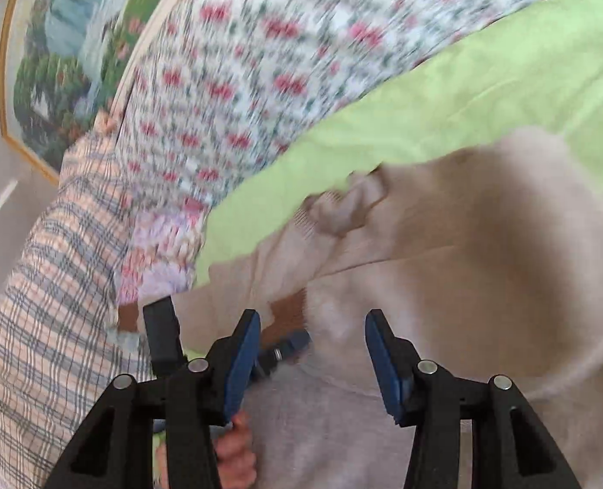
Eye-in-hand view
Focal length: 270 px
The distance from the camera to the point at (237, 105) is 40.2 centimeters.
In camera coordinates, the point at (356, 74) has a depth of 34.3 centimeters.
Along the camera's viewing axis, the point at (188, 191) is 62.4 centimeters out.
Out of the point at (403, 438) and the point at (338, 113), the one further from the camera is the point at (338, 113).
